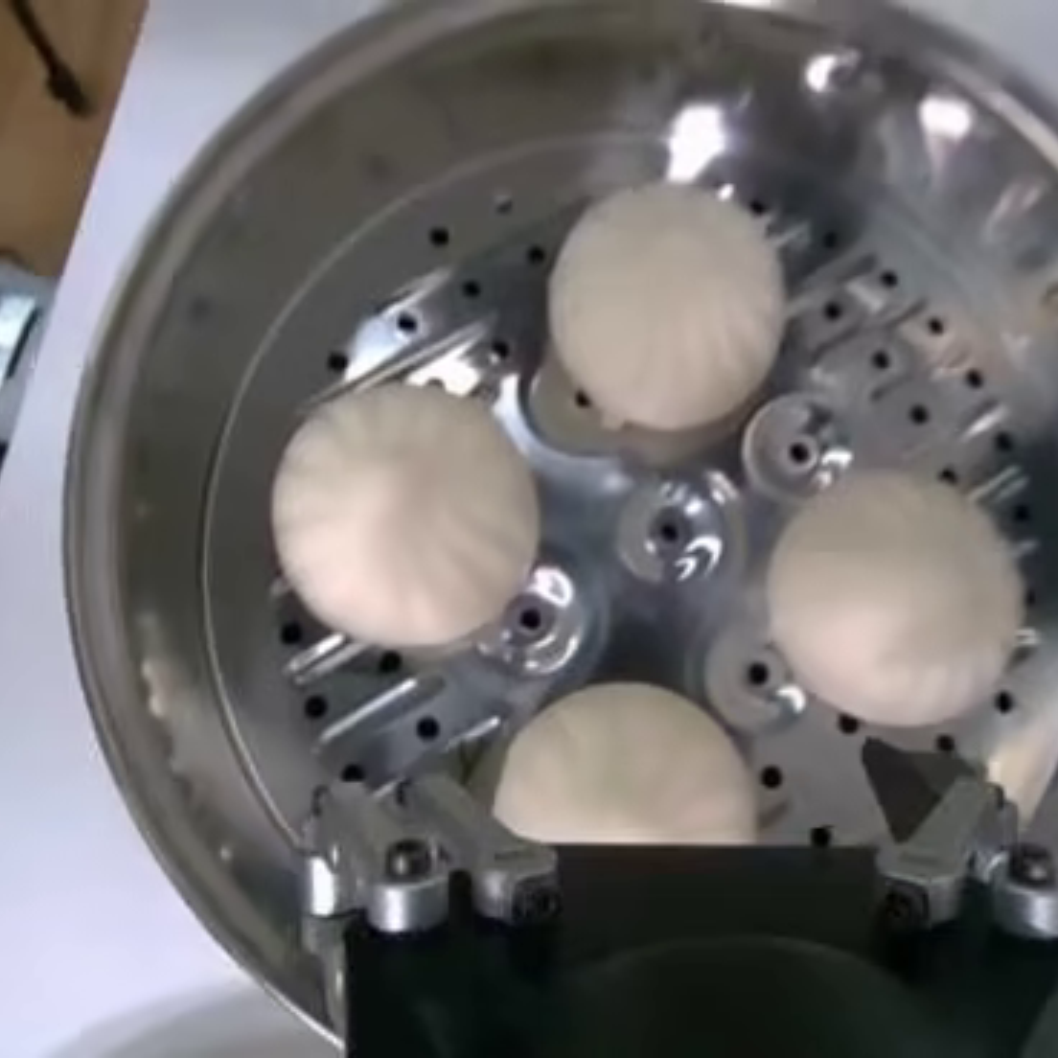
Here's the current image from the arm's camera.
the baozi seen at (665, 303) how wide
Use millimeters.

73 millimeters.

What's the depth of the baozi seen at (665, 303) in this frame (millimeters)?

281 millimeters.

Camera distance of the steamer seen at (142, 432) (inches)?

9.4 inches.

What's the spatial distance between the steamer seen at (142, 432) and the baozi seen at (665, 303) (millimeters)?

147 millimeters.

